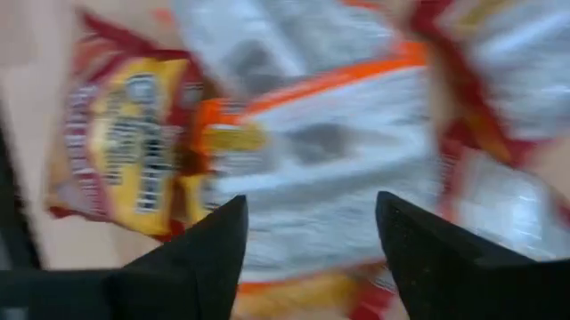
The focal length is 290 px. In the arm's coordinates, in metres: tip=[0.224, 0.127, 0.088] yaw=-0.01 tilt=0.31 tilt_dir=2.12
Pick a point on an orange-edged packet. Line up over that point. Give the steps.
Orange-edged packet: at (330, 161)
Spot straight below the gripper: (319, 187)
Offset right in the picture: about 0.006 m
Offset up in the picture: about 0.013 m
Picture right, in the arm's axes = (cos(yaw), sin(yaw)) = (cos(-0.01), sin(-0.01)) = (1.000, -0.010)
Picture up, in the arm's axes = (-sin(yaw), cos(yaw)) = (0.010, 1.000)
Move = offset right * picture right + offset up * picture up = 0.006 * (1.000, -0.010) + 0.013 * (0.010, 1.000) = (0.006, 0.013) m
Goal = tip + move = (0.224, 0.127) + (0.006, 0.013) = (0.230, 0.140) m
Distance to move = sqrt(0.006^2 + 0.013^2) = 0.014 m
Lined up to begin with (within 0.02 m)? 0.014 < 0.02, so yes
